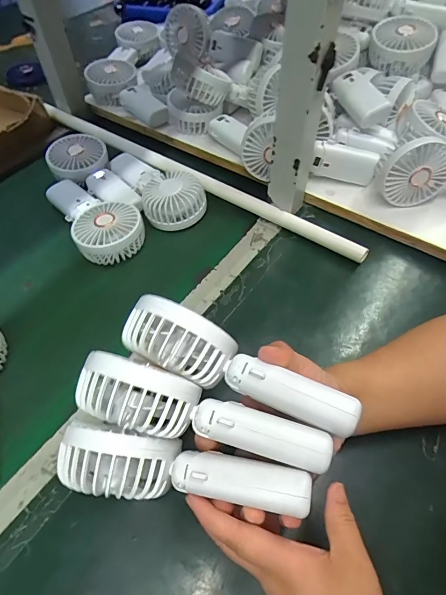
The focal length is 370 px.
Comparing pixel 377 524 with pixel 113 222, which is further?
pixel 113 222

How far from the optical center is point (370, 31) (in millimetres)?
556

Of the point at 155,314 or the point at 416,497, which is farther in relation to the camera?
the point at 416,497

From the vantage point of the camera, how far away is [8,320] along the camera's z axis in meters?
0.431

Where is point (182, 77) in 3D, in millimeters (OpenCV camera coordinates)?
(-58, -315, 535)

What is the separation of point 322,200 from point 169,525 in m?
0.423

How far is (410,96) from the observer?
1.806ft

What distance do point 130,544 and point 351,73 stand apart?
23.85 inches

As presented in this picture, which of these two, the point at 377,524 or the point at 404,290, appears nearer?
the point at 377,524

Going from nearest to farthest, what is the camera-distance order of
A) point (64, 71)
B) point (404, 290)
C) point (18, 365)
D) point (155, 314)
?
point (155, 314) → point (18, 365) → point (404, 290) → point (64, 71)

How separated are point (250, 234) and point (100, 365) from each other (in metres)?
0.313

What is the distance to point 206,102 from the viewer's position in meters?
0.554

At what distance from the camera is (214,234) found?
1.742 feet

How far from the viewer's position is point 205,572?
0.294 meters

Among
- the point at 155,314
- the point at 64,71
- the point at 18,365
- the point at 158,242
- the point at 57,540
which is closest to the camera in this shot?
the point at 155,314

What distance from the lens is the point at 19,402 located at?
0.388m

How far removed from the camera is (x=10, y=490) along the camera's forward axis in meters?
0.333

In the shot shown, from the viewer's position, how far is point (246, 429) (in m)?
0.252

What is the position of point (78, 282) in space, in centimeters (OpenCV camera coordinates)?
(-18.2, -1.9, 47.0)

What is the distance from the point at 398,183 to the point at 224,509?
42.2 cm

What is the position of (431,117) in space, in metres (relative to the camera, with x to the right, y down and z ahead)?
(0.272, -0.234, 0.486)

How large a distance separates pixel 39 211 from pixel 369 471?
524 millimetres

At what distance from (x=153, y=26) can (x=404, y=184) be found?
1.961 feet
